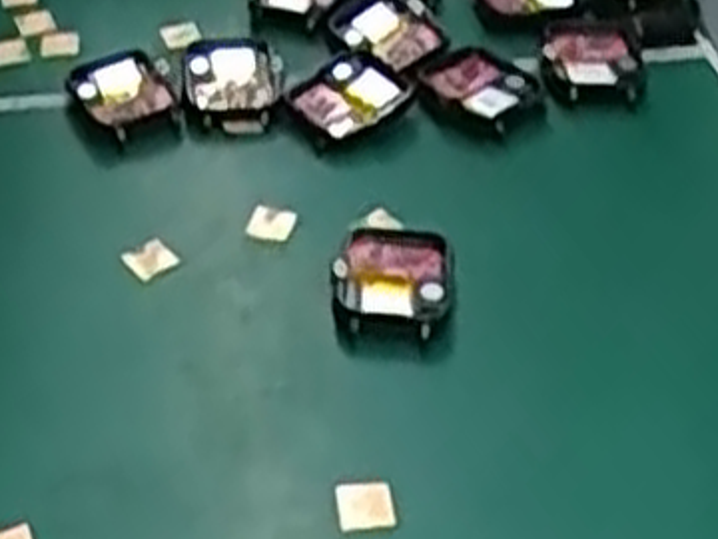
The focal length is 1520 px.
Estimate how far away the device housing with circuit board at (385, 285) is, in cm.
49.9
